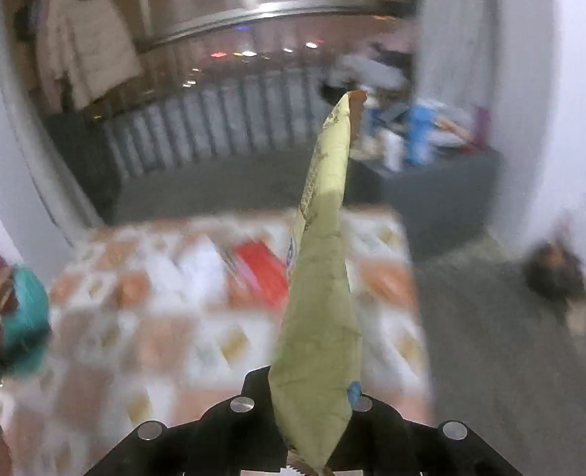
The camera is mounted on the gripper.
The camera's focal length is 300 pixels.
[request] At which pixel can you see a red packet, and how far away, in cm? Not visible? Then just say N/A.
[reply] [260, 271], 42.5 cm
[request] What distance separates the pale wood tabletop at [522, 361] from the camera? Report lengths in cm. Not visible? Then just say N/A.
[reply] N/A
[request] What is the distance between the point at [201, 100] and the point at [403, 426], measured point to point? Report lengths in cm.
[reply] 233.5 cm
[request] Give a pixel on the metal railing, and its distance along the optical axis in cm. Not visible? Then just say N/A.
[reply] [218, 131], 217.0 cm
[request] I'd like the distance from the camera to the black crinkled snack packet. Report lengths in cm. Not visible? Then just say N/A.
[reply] N/A
